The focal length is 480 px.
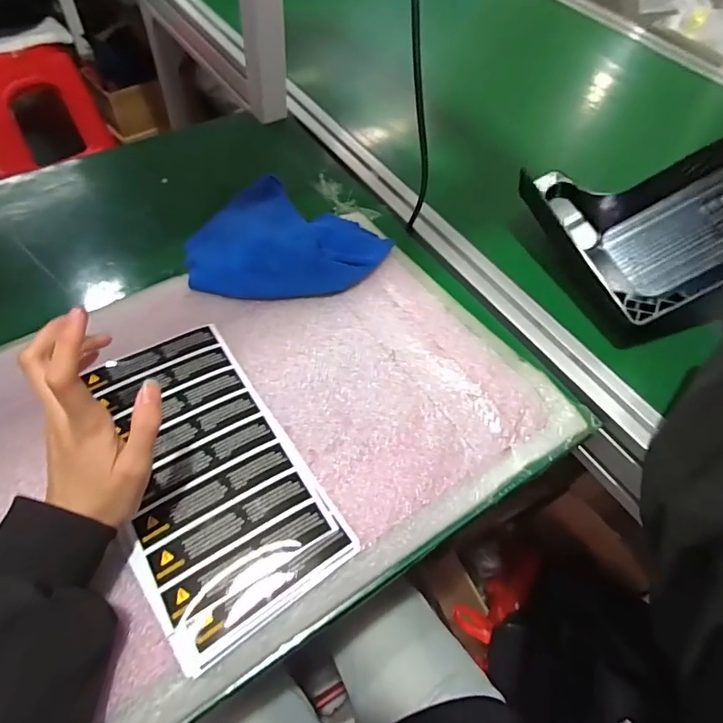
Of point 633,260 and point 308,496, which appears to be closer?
point 308,496

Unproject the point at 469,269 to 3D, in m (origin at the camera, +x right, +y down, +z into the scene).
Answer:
(0.118, -0.101, 0.539)

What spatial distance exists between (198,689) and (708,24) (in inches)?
79.54

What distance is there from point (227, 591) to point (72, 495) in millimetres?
117

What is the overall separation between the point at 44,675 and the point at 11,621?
1.32 inches

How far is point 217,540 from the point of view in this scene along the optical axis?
0.337m

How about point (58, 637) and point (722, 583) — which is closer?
point (58, 637)

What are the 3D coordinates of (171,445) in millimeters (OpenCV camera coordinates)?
(-147, 65, 367)

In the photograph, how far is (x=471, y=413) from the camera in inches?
16.61

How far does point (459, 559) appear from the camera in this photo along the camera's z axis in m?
0.926

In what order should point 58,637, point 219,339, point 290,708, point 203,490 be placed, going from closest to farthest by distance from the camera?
point 58,637
point 203,490
point 219,339
point 290,708

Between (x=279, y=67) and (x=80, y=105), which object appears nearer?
(x=279, y=67)

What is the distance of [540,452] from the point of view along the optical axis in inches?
16.48

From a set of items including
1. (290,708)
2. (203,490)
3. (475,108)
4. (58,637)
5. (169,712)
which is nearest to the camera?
(58,637)

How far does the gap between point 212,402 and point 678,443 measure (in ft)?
1.245

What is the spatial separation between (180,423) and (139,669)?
0.166m

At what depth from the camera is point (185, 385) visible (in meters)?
0.404

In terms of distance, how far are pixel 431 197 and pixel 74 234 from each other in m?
1.464

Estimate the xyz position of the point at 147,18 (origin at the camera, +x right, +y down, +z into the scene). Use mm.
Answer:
(-447, -716, 983)

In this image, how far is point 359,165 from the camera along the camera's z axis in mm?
619

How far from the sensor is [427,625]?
552mm

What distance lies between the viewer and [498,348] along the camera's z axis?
46.6cm

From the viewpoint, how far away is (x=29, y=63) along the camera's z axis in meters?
1.257
